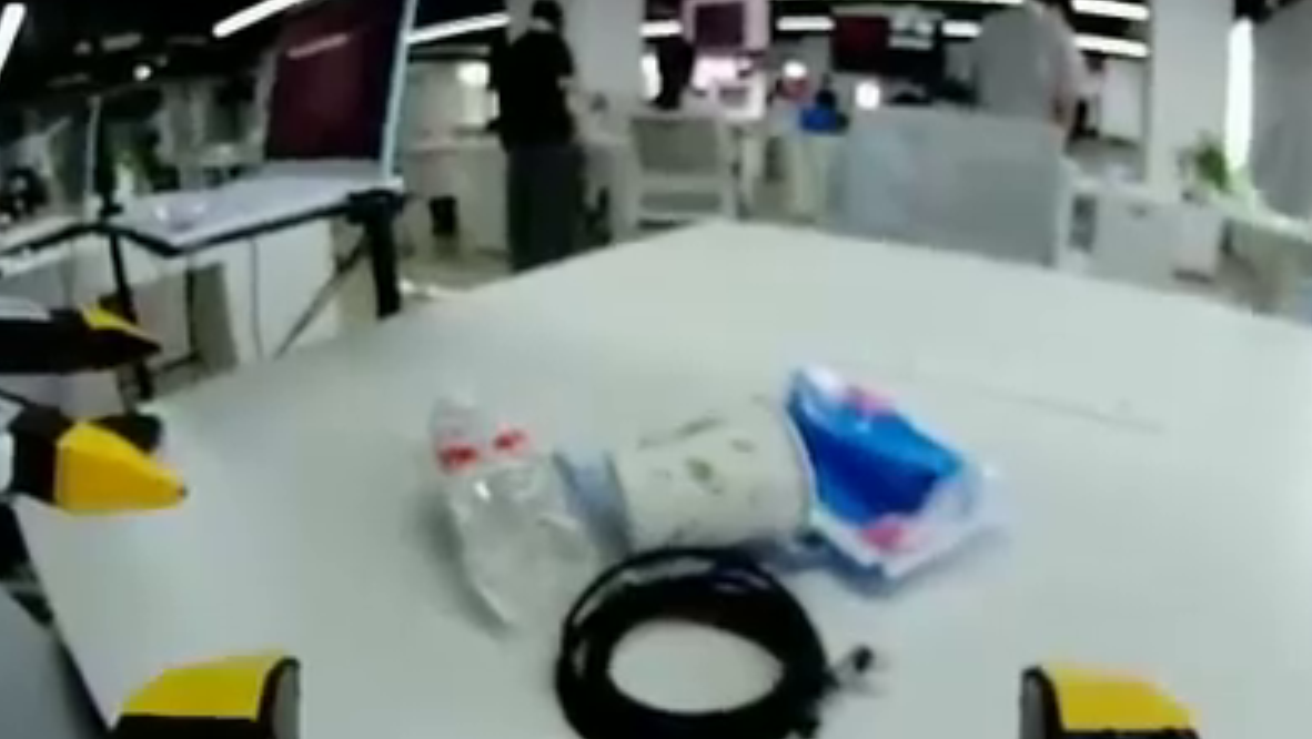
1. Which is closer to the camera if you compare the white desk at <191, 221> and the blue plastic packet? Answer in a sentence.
The closer one is the blue plastic packet.
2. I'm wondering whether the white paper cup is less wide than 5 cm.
no
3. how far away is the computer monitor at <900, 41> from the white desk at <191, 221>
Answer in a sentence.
My estimate is 331.7 cm.
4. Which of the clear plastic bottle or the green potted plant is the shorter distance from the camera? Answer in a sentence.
The clear plastic bottle is closer to the camera.
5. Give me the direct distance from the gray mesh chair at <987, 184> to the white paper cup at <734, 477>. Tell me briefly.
About 120.0 cm.
